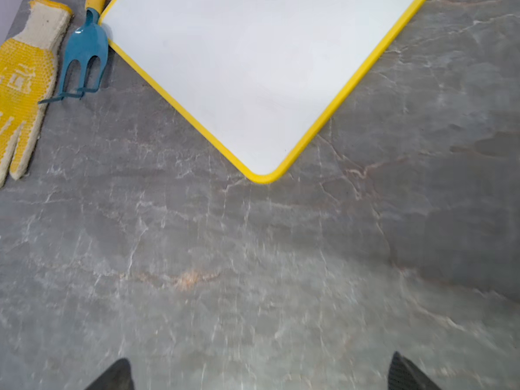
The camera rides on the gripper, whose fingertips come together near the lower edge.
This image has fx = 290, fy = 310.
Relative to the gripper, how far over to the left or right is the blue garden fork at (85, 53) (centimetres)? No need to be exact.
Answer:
It comes to 20 cm left.
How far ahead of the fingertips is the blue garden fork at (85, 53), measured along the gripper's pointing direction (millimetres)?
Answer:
307 mm along the approach axis.
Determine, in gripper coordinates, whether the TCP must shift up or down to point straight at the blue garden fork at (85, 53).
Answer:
It's up.
